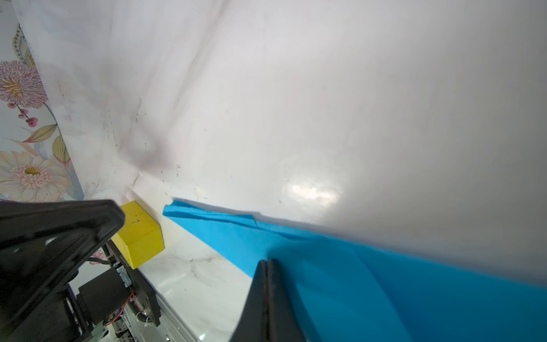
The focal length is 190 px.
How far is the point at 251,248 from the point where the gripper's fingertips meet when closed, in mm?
12

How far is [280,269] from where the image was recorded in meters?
0.089

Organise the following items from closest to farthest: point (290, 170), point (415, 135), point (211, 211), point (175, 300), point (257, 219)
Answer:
1. point (415, 135)
2. point (290, 170)
3. point (257, 219)
4. point (211, 211)
5. point (175, 300)

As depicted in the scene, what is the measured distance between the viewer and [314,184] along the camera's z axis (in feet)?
0.227

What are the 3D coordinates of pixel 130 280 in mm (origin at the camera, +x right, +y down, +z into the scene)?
(-233, 189, 325)

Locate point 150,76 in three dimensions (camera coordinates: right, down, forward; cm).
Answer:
(-7.2, -4.9, 11.8)

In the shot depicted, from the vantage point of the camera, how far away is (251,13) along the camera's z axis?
0.065 meters

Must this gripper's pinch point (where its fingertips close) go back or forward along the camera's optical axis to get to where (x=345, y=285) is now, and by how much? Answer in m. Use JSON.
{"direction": "back", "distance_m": 0.023}

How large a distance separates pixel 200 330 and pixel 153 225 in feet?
0.374

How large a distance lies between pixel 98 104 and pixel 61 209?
0.150 m

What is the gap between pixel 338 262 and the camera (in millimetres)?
70

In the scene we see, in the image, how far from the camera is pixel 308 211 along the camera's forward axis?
7.4 centimetres

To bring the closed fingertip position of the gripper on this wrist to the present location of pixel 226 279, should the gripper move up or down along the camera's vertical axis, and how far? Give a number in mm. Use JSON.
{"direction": "down", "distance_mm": 26}

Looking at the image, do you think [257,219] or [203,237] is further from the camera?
[203,237]

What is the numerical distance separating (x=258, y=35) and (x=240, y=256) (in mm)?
102

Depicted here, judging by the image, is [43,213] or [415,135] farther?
[43,213]

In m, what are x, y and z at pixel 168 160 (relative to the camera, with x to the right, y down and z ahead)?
(-0.069, -0.001, 0.133)

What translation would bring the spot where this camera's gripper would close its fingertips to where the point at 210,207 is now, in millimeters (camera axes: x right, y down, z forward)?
(-34, -25, 23)

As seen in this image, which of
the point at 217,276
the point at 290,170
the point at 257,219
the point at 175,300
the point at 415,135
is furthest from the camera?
the point at 175,300

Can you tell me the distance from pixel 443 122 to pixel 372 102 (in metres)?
0.016

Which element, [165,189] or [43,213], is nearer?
[43,213]

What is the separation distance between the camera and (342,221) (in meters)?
0.067

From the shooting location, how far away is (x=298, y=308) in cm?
9.0

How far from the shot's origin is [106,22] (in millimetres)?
136

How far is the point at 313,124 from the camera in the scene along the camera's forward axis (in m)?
0.063

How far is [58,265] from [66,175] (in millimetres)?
571

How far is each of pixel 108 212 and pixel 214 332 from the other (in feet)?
0.473
